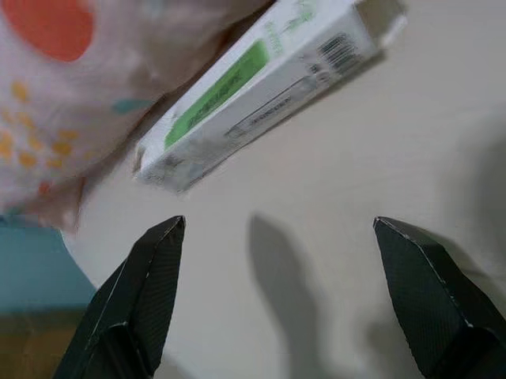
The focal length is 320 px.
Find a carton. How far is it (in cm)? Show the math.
Location: (260, 95)
Edges: (237, 41), (288, 116)
Size in the image = √((288 - 237)² + (116 - 41)²) = 91 px
Actual size ≈ 4.0 cm
Distance = focal length × actual size / size in the image = 320 × 4.0 / 91 = 14.1 cm
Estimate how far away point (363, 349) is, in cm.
11.1
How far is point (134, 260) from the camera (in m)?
0.078
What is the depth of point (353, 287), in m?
0.117
